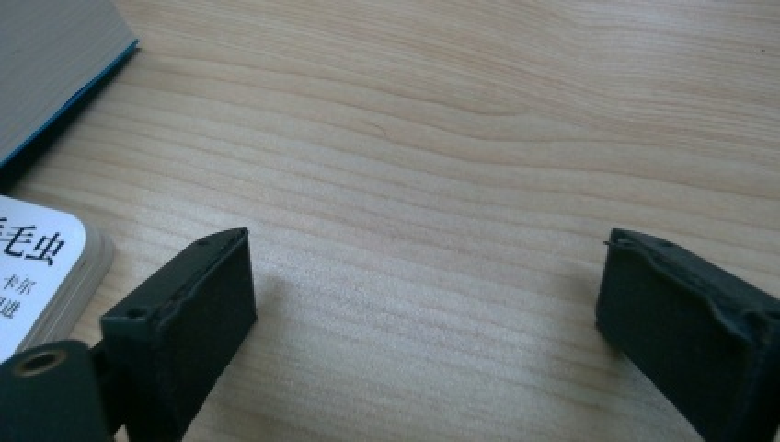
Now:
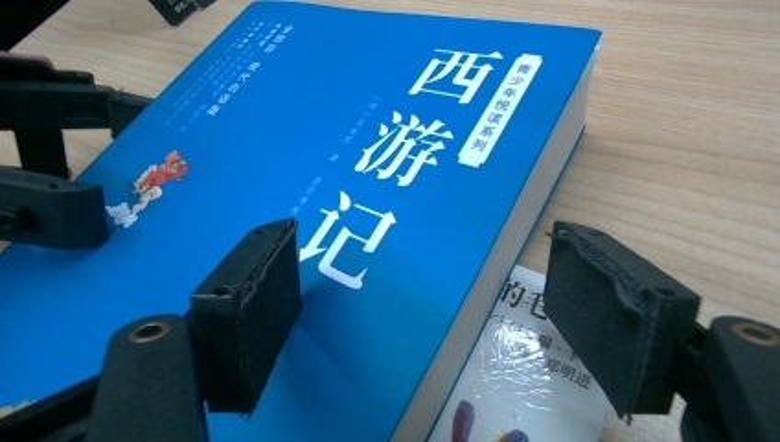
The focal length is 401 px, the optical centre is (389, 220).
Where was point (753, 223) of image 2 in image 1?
[265, 129]
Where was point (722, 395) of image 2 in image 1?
on the gripper
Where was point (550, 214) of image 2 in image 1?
[78, 136]
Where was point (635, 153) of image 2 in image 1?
[184, 68]
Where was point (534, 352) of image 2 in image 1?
out of view
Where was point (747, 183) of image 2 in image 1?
[272, 92]
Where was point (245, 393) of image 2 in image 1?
on the gripper
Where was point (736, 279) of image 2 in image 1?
[236, 183]
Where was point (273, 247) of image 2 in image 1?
on the gripper
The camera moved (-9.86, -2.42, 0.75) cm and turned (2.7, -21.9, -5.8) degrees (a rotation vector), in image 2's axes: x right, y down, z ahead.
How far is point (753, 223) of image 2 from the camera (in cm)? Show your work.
Match in image 1: (265, 129)
Lens distortion: small
Corrected for the turn = (265, 129) rotated by (-2.7, 21.9, 5.8) degrees = (431, 148)
Disparity in x = 431 - 753 = -322 px
Pixels from centre = 431 - 389 = 42 px
Depth = (focal length · move right - pixels from centre · move ahead) / disparity = (401 · (-9.86) - 42 · 0.75) / (-322) = (-3953.86 - 31.5) / (-322) = -3985.36 / (-322) = 12.4 cm
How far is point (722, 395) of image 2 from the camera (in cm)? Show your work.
Match in image 1: it moves with the camera, so can't triangulate
Estimated depth ≈ 5.1 cm
